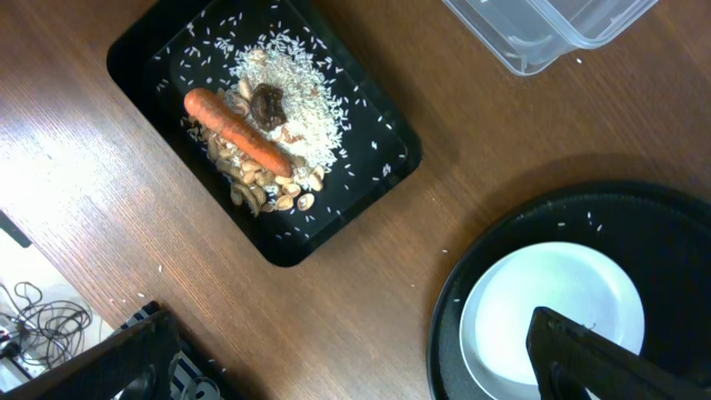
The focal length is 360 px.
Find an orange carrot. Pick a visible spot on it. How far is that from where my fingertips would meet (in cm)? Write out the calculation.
Where the fingertips would meet: pixel (353, 328), depth ~ 9.5 cm
Orange carrot: pixel (206, 107), depth ~ 33.9 cm
Ahead = object depth - fingertip depth = 33.9 - 9.5 = 24.4 cm
Right of the fingertips ~ -14.1 cm
Down from the fingertips ~ -12.2 cm
Total distance = sqrt(ahead**2 + right**2 + down**2) = sqrt(24.4**2 + (-14.1)**2 + (-12.2)**2) = 30.7 cm
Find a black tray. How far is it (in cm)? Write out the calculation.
Position in the image: (284, 237)
Edge pixels: (190, 167), (339, 41)
Apparent size = sqrt((339 - 190)**2 + (167 - 41)**2) = 195 px
Actual size ~ 19.5 cm
Depth = focal length * actual size / apparent size = 360 * 19.5 / 195 = 36.0 cm
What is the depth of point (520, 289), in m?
0.381
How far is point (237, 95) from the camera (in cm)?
36.3
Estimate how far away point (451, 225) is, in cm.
38.0
